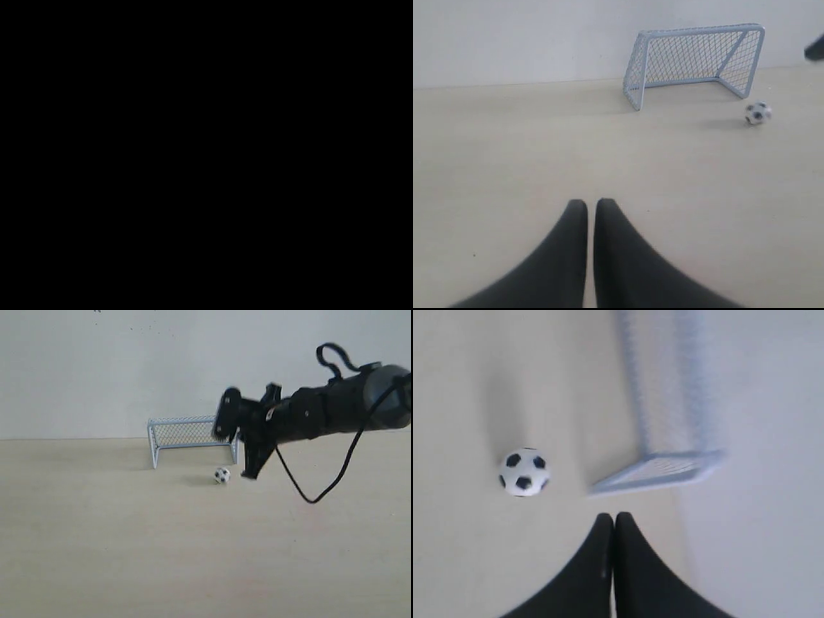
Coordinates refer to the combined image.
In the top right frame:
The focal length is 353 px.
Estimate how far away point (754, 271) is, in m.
0.32
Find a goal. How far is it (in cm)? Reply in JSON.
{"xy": [698, 31], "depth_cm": 57.3}
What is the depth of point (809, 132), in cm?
52.4
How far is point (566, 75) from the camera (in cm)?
71.1
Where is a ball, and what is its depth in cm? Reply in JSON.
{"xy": [757, 113], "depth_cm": 52.4}
